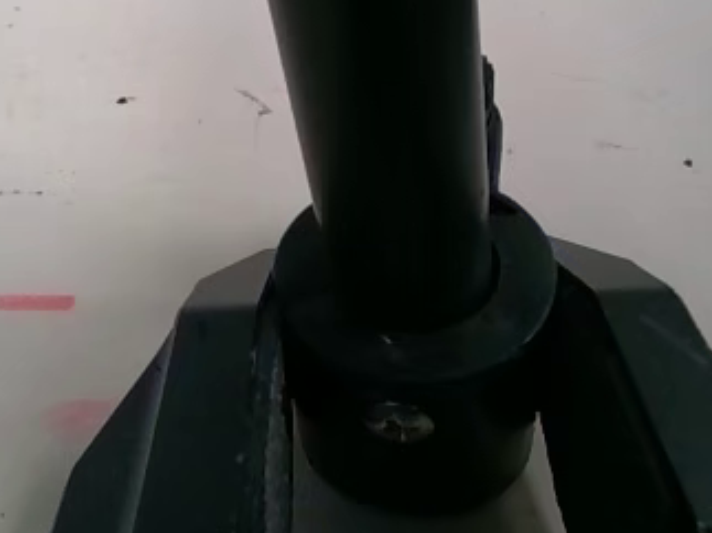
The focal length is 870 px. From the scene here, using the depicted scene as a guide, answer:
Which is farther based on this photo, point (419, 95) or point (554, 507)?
point (554, 507)

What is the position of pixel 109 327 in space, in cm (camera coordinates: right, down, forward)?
(-3.1, 0.8, 11.0)

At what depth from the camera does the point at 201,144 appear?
133 mm

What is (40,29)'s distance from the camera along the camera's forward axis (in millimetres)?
152

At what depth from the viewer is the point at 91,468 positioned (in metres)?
0.066

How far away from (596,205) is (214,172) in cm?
5.6

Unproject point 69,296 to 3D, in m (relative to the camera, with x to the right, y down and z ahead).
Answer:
(-0.038, 0.004, 0.113)

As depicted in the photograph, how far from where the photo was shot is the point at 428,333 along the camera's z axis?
0.256ft

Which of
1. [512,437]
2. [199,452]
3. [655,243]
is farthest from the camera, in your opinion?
[655,243]

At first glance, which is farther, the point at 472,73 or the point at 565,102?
the point at 565,102

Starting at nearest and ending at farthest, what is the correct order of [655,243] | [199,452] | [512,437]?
[199,452] → [512,437] → [655,243]

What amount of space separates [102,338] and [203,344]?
4.3cm

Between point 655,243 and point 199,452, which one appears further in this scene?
point 655,243

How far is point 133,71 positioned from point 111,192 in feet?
0.095

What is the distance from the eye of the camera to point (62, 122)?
0.446ft

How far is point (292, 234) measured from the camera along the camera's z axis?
8.6 centimetres

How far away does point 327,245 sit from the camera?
0.078 metres

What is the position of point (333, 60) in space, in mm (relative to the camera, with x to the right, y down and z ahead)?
(-2, -15, 63)

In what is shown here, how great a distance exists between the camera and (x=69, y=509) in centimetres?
6.4

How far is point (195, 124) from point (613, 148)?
0.066m

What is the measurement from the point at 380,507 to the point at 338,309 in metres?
0.025

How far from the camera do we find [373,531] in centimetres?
9.6
